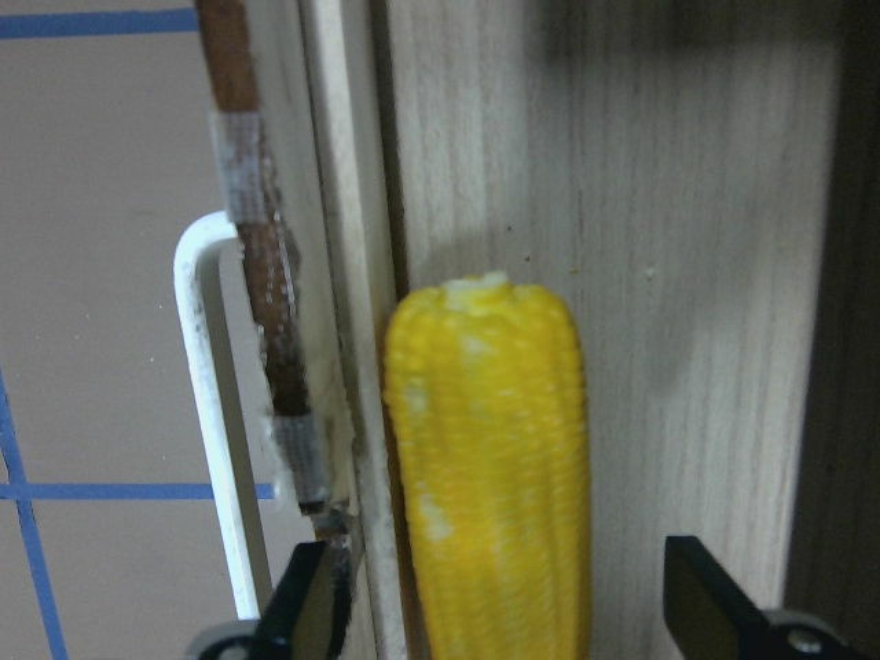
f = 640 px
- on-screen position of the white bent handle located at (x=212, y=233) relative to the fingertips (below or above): above
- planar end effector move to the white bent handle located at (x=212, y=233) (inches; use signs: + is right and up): (-3, +3)
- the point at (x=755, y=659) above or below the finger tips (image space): below
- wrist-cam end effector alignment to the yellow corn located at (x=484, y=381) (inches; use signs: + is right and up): (+0, +2)
